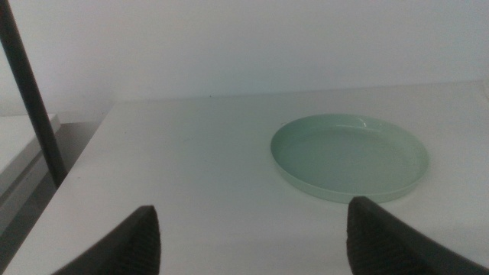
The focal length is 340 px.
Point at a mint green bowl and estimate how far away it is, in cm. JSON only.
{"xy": [347, 156], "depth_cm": 43.6}
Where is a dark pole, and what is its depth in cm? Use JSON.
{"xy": [12, 45], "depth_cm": 34.4}
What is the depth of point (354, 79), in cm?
62.4
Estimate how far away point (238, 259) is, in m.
0.30
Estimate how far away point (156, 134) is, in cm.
51.9
